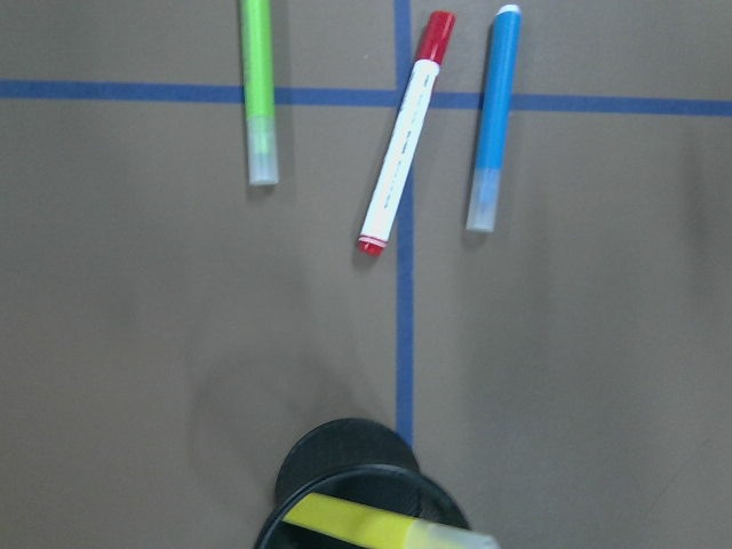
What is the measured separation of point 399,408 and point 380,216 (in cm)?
10.6

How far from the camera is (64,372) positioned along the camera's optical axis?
0.281m

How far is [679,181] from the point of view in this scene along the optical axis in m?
0.322

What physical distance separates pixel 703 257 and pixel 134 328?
33.2 cm

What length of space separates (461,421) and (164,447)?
16.1 cm

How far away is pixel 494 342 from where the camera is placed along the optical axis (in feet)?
0.990

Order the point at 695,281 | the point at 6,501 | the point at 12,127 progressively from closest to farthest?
the point at 6,501
the point at 12,127
the point at 695,281

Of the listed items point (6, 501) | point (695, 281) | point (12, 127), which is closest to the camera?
point (6, 501)

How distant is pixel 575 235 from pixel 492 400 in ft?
0.357

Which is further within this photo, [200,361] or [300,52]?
[300,52]

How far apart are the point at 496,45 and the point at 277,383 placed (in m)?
0.228

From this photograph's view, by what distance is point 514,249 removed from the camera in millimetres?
308

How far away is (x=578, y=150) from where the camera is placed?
1.043 ft

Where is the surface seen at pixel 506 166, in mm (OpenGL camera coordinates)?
(82, 65, -313)

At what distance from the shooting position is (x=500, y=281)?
0.306 m

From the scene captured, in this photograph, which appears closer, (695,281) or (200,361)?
(200,361)

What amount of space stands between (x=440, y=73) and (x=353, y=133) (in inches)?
2.50

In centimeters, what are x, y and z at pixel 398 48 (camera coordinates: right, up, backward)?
(1.9, 13.5, -31.4)

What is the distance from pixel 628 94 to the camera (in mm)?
324

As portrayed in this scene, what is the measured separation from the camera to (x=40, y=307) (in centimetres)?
28.4

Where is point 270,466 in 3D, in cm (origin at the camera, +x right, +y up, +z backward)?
(-5.1, -10.1, -28.5)

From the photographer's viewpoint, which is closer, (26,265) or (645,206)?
(26,265)

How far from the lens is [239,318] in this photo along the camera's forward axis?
0.292 m
